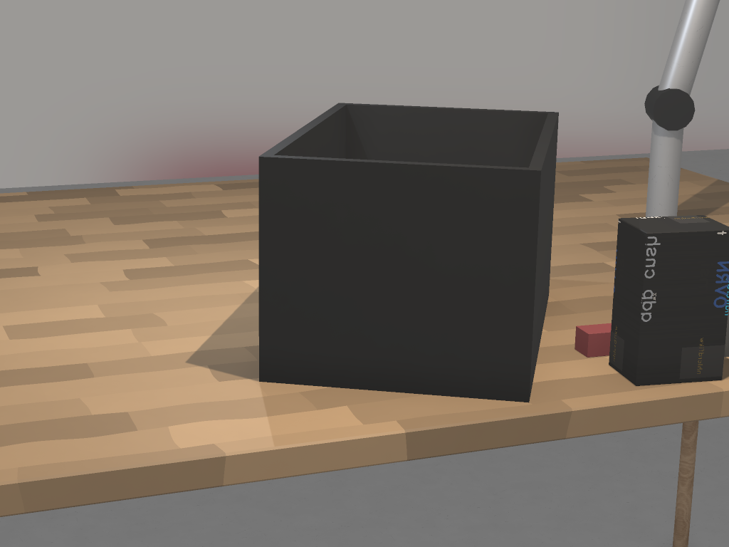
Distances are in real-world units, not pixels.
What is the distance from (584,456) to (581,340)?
5.262 feet

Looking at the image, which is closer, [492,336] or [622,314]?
[492,336]

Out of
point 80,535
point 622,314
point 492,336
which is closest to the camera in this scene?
point 492,336

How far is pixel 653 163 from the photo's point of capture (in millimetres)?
1813

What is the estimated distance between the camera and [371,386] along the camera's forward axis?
130.7 cm

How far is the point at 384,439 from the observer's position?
1202 mm

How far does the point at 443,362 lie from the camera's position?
50.70 inches

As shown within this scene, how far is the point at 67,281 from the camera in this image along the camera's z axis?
166.4cm

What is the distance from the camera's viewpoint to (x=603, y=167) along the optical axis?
8.148ft

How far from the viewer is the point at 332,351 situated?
1.305m

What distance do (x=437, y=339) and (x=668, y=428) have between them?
6.529 feet

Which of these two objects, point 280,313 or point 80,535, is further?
point 80,535

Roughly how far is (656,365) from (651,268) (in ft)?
0.323

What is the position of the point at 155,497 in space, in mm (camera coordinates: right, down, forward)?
(-416, 446, 2730)

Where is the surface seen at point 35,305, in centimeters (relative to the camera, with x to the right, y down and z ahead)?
(-37.6, 3.6, 156.5)

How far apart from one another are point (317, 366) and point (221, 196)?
89.9 centimetres

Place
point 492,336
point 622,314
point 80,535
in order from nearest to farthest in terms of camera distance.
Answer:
point 492,336 < point 622,314 < point 80,535

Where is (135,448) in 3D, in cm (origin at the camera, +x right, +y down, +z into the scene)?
(-19.3, 14.7, 115.8)

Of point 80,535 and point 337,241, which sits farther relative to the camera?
point 80,535

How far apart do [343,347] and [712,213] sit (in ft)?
3.272

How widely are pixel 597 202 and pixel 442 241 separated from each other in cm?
96.9

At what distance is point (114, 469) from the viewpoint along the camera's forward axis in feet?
3.665

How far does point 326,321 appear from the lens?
1.298m
